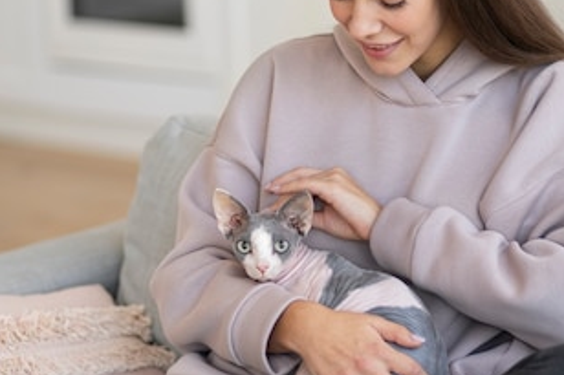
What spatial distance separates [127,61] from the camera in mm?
5162

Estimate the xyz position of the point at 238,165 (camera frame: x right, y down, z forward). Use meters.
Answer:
(-0.05, -0.03, 2.18)

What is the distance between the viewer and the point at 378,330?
76.2 inches

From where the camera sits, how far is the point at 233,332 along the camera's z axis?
2008 millimetres

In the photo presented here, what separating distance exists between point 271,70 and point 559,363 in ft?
2.00

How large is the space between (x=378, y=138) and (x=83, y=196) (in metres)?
2.78

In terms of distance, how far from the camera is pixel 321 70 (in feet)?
7.16

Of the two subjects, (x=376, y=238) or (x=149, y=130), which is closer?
(x=376, y=238)

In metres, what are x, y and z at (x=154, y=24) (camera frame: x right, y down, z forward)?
(-0.36, -0.47, 5.12)

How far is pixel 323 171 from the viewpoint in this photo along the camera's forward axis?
2118 millimetres

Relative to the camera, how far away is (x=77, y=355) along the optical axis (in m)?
2.23

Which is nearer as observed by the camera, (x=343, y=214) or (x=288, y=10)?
(x=343, y=214)

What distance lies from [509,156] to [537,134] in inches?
1.5

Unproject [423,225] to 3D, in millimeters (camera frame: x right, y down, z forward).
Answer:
(157, 43, 1988)

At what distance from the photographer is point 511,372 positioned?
1810mm

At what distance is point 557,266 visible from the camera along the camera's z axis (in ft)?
6.22

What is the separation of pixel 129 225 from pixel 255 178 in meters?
0.35

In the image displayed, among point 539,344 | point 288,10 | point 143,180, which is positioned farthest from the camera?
point 288,10

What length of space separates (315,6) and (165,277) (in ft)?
8.69

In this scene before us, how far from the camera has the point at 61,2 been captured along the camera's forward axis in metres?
5.27

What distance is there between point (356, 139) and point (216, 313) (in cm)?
28

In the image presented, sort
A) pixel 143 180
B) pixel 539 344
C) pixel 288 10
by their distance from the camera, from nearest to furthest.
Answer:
pixel 539 344 < pixel 143 180 < pixel 288 10
